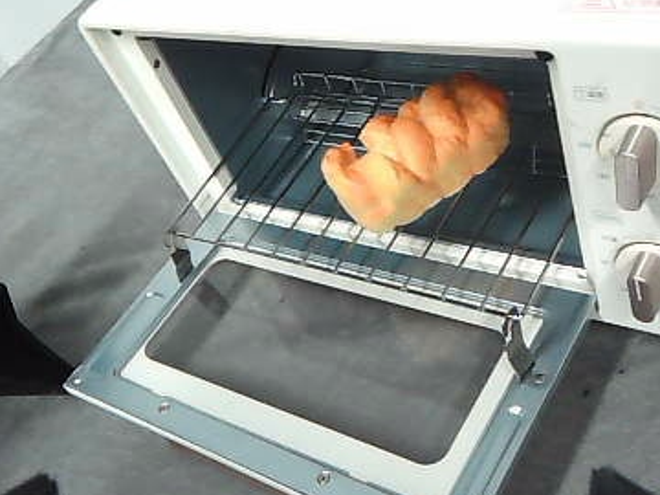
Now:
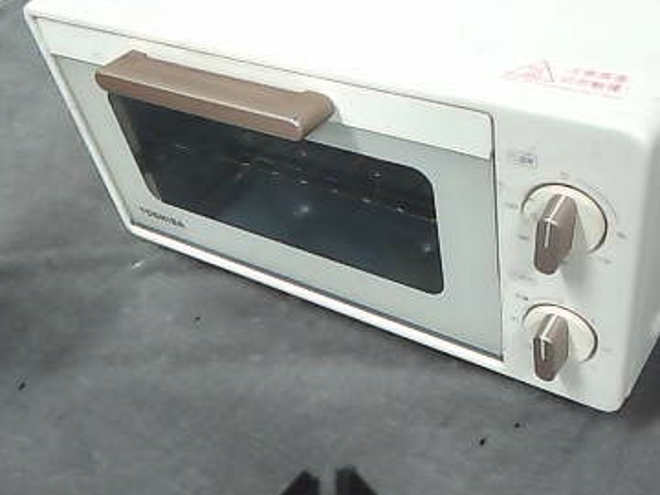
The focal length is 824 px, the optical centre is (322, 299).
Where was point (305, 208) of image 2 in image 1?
hidden
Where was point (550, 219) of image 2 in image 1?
[629, 152]
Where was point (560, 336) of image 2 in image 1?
[655, 274]
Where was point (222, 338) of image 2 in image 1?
[310, 318]
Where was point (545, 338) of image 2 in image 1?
[639, 278]
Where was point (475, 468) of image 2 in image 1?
[582, 420]
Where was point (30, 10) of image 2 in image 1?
[86, 22]
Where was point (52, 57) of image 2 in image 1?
[111, 65]
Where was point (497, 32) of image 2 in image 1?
out of view
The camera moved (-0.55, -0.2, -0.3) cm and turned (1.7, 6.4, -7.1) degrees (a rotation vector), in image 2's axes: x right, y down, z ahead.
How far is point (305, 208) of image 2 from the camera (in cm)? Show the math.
Same point in image 1: hidden, so can't triangulate
Estimated depth ≈ 55.2 cm
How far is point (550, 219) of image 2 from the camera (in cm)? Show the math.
Same point in image 1: (629, 152)
Lens distortion: small
Corrected for the turn = (629, 152) rotated by (-1.7, -6.4, 7.1) degrees = (541, 214)
Disparity in x = 541 − 550 = -9 px, too small to triangulate
Estimated depth ≈ 33.7 cm
